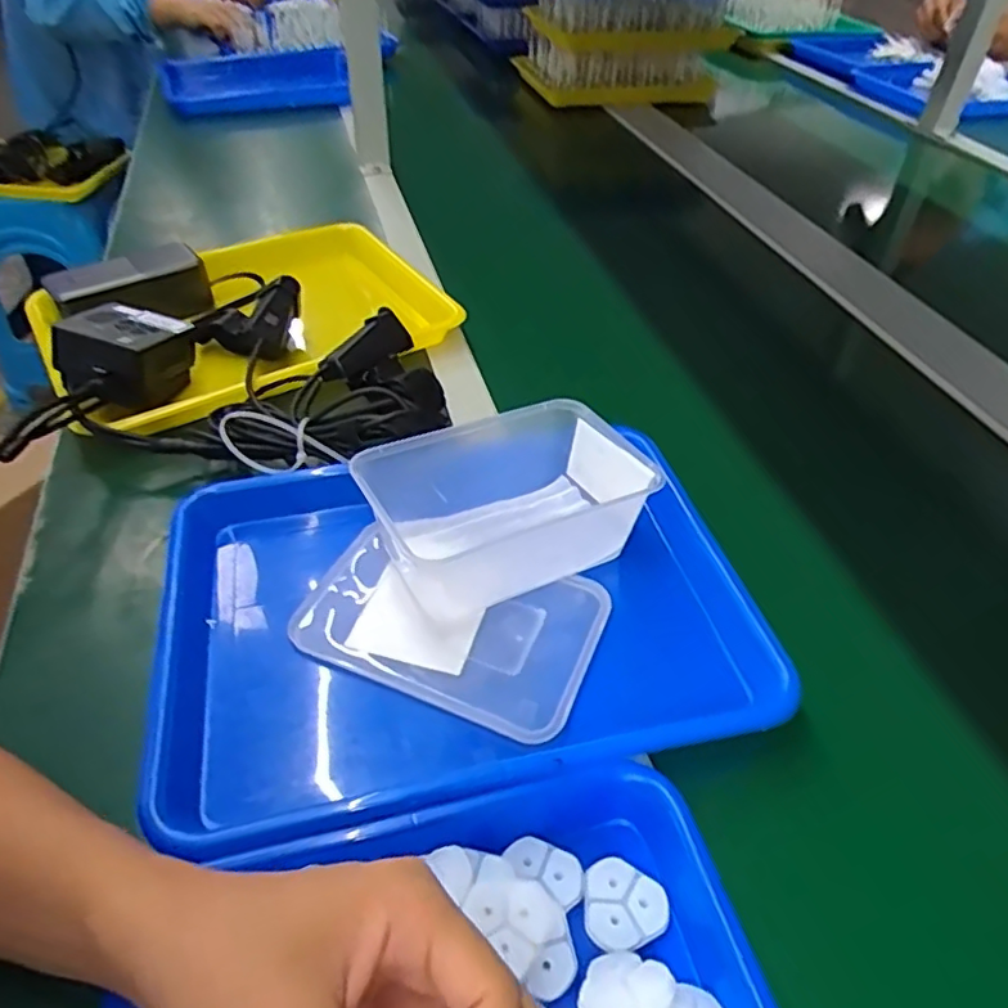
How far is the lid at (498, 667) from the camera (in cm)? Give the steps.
Endpoints: (319, 581), (581, 687)
Real size: about 16.8 cm
Size in the image = sqrt((581 - 319)^2 + (687 - 581)^2) = 283 px
Focal length: about 720 px
Depth = focal length * real size / size in the image = 720 * 16.8 / 283 = 42.7 cm
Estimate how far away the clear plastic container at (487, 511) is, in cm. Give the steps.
Endpoints: (394, 564), (651, 462)
Real size: about 17.7 cm
Size in the image = sqrt((651 - 394)^2 + (564 - 462)^2) = 277 px
Depth = focal length * real size / size in the image = 720 * 17.7 / 277 = 46.0 cm
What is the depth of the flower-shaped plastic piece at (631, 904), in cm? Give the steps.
Endpoints: (615, 856), (615, 951)
Real size: about 4.2 cm
Size in the image = 951 - 856 = 95 px
Depth = focal length * real size / size in the image = 720 * 4.2 / 95 = 31.8 cm
